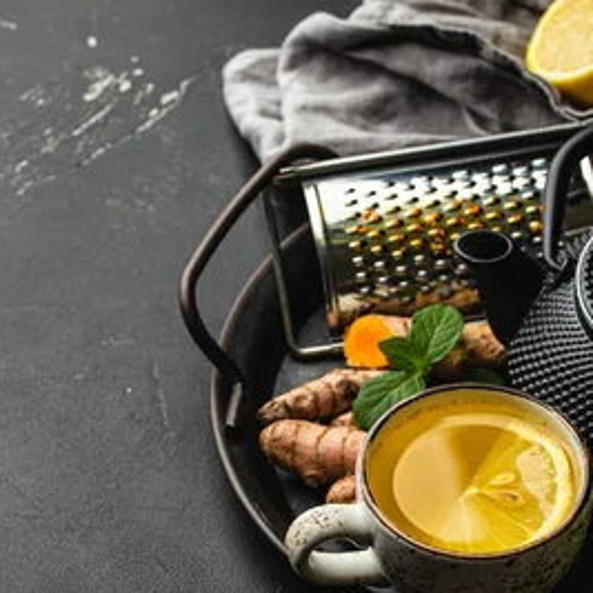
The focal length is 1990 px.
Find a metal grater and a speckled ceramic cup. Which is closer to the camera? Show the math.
Metal grater: pixel (425, 220), depth: about 80.2 cm
Speckled ceramic cup: pixel (431, 563), depth: about 65.1 cm
Depths: 65.1 < 80.2
Closer to the camera: speckled ceramic cup
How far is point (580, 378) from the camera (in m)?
0.69
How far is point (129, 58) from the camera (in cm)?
97.3
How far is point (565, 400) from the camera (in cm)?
69.3
